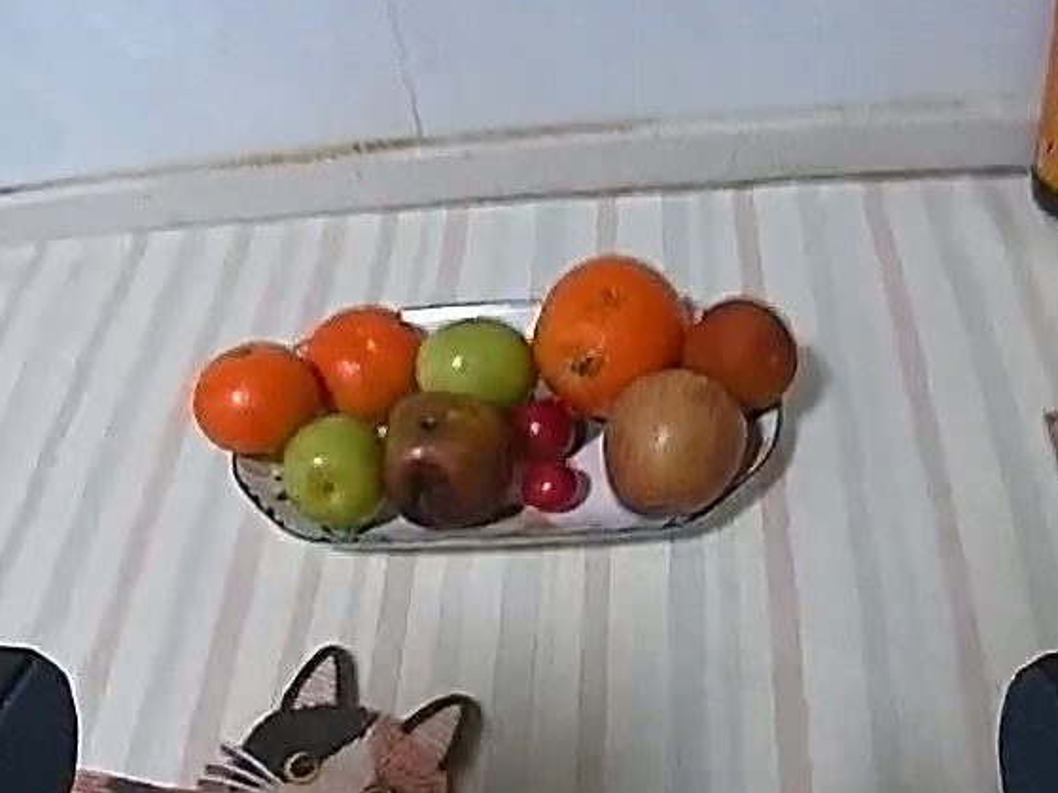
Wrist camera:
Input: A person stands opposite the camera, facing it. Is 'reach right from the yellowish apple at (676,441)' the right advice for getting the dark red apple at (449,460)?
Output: yes
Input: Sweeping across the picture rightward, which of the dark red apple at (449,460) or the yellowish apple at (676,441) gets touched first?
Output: the dark red apple
